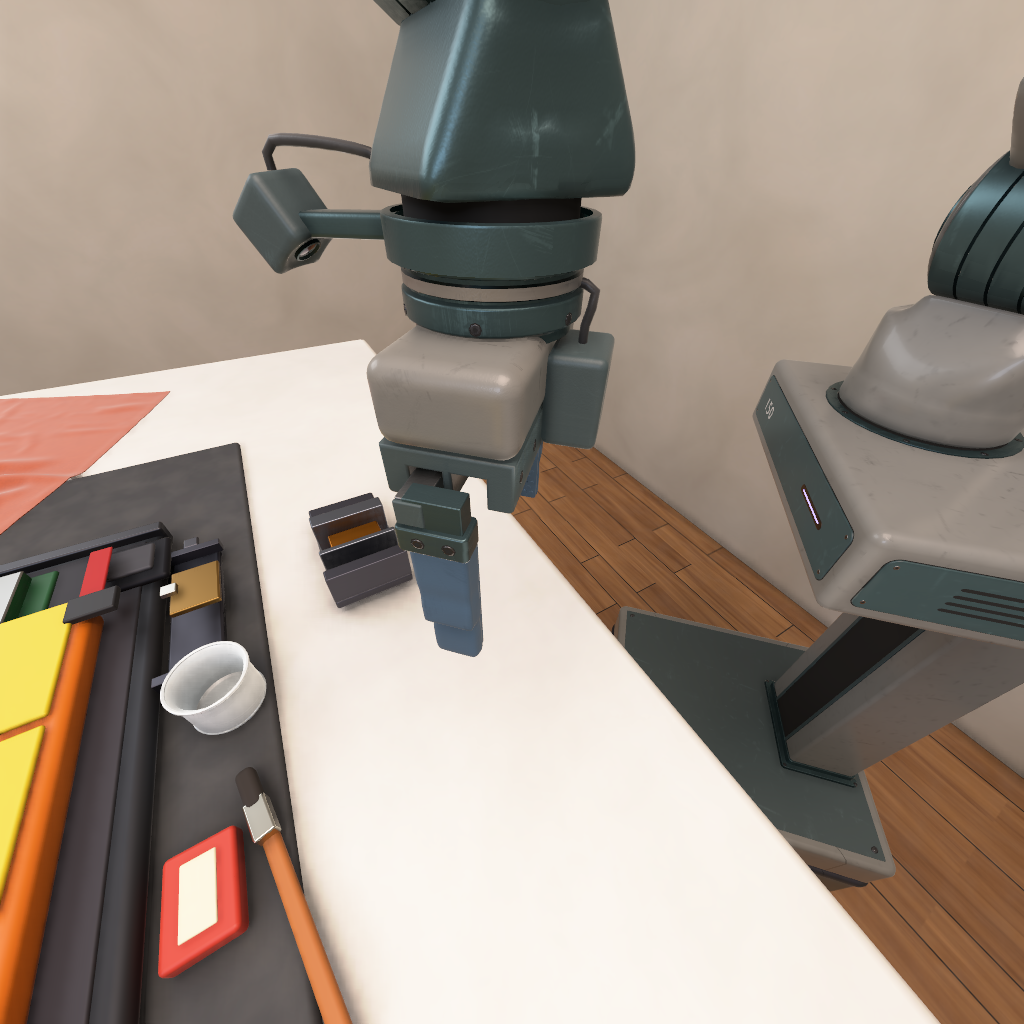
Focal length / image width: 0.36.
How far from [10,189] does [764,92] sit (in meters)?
2.330

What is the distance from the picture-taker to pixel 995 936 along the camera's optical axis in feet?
2.637

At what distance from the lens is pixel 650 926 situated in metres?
0.285

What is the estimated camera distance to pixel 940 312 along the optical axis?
0.361 meters

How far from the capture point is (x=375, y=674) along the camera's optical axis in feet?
1.368

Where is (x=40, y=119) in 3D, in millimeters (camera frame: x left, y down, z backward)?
(1516, -1262, -1309)

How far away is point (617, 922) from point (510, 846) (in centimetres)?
8.6

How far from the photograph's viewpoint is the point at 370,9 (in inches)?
59.73

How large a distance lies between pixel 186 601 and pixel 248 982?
0.311 meters

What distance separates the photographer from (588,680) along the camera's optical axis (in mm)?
416

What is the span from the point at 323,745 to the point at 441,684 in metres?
0.114

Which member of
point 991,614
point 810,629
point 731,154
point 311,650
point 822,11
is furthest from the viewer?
point 810,629

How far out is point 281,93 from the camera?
5.017ft

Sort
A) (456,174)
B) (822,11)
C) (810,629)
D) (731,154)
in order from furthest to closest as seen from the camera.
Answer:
(810,629) → (731,154) → (822,11) → (456,174)

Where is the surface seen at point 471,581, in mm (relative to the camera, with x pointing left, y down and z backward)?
(15, 25, -149)

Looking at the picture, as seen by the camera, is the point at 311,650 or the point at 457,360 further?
the point at 311,650

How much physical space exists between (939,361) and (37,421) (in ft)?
4.410

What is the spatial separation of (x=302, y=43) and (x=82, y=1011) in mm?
2411

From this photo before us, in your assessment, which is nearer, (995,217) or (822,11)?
(995,217)

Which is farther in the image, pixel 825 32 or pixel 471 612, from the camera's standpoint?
pixel 825 32

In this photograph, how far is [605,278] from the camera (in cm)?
166.9

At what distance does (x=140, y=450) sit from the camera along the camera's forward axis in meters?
0.710

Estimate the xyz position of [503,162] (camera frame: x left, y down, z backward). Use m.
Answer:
(0.002, -0.084, -0.098)
